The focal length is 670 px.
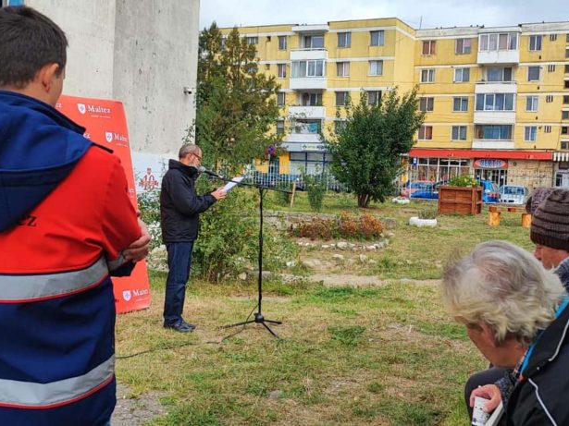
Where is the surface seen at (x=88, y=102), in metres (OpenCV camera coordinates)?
(-1.95, -1.11, 6.88)

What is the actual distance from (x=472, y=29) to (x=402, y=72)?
21.1ft

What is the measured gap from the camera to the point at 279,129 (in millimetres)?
57769

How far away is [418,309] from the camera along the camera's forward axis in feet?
25.7

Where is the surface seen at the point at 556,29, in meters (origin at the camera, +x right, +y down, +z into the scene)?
(20.60, -13.99, 48.73)

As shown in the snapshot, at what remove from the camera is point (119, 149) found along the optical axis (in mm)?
7142

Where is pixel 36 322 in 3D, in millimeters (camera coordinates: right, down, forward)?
(-628, 279, 1771)

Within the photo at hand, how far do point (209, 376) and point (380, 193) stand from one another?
70.7ft

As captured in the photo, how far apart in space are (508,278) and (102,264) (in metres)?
1.14

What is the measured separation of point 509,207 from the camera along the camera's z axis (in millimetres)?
27050

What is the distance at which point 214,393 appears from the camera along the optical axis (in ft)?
15.5

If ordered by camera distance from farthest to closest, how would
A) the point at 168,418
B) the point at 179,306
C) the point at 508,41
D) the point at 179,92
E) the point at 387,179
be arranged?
the point at 508,41
the point at 387,179
the point at 179,92
the point at 179,306
the point at 168,418

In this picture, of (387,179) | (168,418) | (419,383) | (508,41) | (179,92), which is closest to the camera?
(168,418)

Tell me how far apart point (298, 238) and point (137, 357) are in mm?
9942

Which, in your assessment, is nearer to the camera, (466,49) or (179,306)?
(179,306)

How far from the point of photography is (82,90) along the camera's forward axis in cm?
906

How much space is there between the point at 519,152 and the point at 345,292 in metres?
42.7

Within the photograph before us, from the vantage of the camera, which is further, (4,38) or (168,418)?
(168,418)

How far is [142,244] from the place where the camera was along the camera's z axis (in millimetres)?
1985

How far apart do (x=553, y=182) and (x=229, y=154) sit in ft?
137

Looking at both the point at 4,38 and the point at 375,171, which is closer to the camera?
the point at 4,38

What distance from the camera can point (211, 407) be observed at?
4.42 m

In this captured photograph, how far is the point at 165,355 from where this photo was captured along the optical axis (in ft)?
18.7
